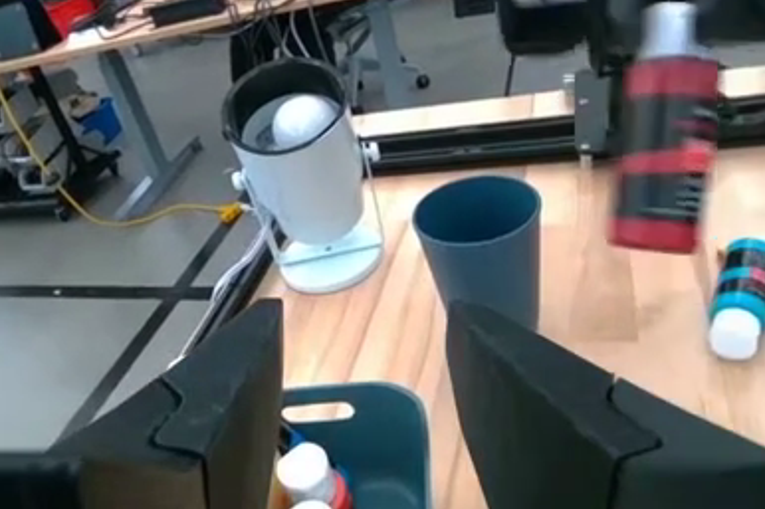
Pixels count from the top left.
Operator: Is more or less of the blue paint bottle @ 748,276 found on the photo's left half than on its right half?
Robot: Less.
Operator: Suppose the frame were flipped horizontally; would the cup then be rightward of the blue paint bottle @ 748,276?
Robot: Yes.
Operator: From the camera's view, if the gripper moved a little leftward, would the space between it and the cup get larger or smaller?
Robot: Larger.
